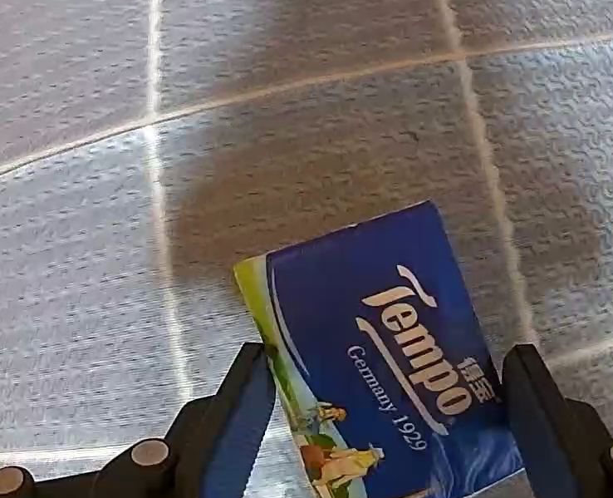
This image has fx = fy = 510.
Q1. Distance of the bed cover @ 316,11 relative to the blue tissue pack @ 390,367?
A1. 123 mm.

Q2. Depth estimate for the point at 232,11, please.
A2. 168 mm.

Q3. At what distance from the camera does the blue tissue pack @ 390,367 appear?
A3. 107 mm.

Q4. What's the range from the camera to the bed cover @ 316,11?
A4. 164 mm.

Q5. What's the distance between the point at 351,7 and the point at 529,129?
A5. 74 mm.

